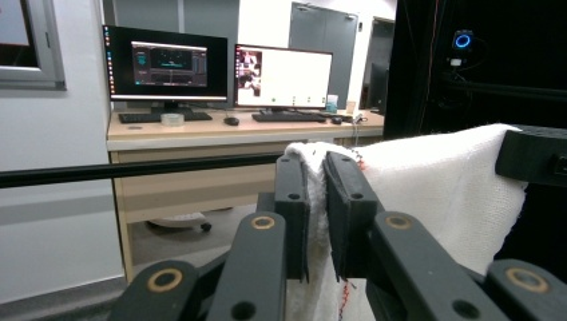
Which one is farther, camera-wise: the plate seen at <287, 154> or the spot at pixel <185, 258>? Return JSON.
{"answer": null}
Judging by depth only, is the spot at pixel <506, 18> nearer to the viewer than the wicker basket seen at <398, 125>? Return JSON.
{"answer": null}
